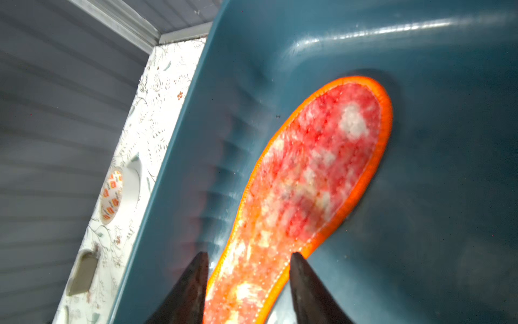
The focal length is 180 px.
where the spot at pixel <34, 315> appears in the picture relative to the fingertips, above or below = below
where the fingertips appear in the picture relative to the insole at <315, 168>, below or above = below
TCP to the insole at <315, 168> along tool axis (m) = 0.041
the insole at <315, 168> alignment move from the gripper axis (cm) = 4.1 right, then 3.0 up
